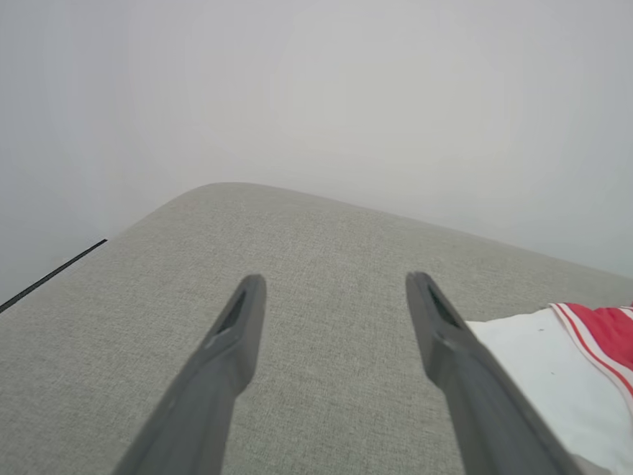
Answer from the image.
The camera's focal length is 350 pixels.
(1) How much distance separates the camera from the spot at pixel [435, 220]? Use cm.
Solution: 61.5cm
(2) Work out how far the spot at pixel [406, 189] is from the camera's viewpoint. Use cm.
Solution: 60.4cm
(3) So how far away from us is the spot at pixel [537, 227] in this picture? Use cm.
Solution: 58.5cm
(4) The spot at pixel [547, 37] is it farther from camera than the spot at pixel [89, 342]?
Solution: yes
(5) Depth reading at the spot at pixel [423, 443]? Use cm.
Solution: 20.5cm
(6) In this picture, how far from the camera is the spot at pixel [554, 11]? Use cm.
Solution: 44.3cm
